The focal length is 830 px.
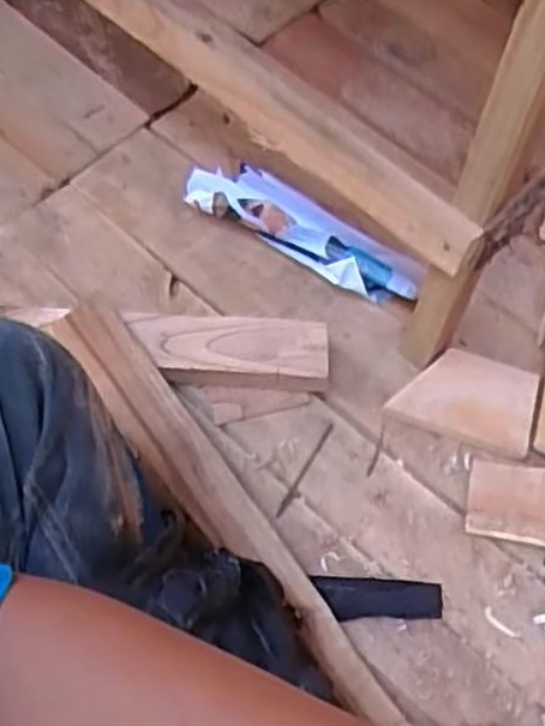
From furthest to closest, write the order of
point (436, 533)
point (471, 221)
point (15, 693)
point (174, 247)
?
point (174, 247)
point (436, 533)
point (471, 221)
point (15, 693)

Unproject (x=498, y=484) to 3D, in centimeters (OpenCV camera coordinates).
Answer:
(20.8, 11.3, 78.0)

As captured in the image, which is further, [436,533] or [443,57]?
[443,57]

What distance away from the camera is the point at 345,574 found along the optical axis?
2.413ft

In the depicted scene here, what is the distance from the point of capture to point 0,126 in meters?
0.95

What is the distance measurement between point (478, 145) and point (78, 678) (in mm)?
504

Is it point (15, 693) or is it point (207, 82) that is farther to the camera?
point (207, 82)

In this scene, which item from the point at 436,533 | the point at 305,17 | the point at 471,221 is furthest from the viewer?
the point at 305,17

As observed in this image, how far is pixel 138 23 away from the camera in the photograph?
785mm

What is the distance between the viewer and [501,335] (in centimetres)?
88.2

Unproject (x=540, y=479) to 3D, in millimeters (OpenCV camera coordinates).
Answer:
(244, 108, 775)

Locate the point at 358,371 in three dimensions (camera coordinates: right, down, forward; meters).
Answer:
(0.084, 0.010, 0.835)

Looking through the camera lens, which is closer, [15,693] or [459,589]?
[15,693]

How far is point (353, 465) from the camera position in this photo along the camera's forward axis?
2.596 feet

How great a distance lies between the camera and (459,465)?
2.610 ft

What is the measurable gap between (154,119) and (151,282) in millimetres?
211

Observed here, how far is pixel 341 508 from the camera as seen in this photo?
76.7 cm

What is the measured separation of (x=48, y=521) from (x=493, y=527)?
0.42 m

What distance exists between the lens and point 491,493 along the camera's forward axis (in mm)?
775

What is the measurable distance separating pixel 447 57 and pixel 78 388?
2.479 ft

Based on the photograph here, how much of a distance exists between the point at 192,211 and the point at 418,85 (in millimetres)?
331

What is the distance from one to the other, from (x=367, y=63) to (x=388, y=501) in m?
0.54

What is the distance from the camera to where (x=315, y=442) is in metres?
0.80
